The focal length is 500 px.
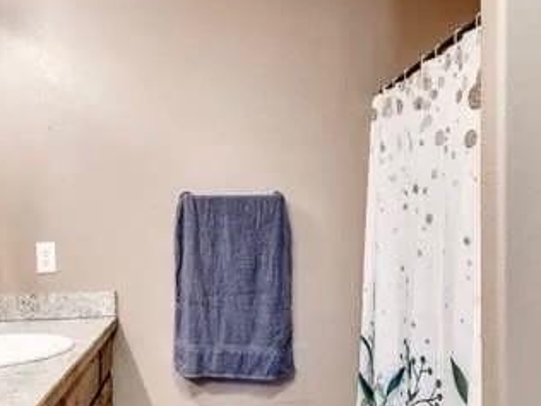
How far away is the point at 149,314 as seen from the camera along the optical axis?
6.76ft

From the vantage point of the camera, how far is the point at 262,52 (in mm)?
2240

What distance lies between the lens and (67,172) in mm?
2054

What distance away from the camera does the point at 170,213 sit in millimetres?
2100

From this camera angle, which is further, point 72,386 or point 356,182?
point 356,182

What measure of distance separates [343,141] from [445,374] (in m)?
1.16

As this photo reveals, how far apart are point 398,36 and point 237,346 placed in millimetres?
1576

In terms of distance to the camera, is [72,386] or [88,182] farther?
[88,182]

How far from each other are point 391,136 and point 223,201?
724mm

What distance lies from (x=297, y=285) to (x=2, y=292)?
1.19 metres

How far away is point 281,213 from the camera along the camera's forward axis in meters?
2.10

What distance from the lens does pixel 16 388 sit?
3.44 feet

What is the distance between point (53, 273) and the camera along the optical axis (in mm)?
2005

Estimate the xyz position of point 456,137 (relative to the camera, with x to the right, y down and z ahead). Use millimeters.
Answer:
(543, -184, 1445)

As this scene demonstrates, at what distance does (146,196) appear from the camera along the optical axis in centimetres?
210

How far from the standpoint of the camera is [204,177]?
214cm

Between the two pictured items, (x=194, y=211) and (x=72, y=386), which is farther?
(x=194, y=211)

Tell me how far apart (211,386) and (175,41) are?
146 centimetres

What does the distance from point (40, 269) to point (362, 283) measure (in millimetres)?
1350

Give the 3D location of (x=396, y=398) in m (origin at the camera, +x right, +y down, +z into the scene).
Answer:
(0.47, 0.73, 1.76)

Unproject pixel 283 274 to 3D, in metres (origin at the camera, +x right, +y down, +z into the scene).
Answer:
(0.06, 0.31, 2.08)
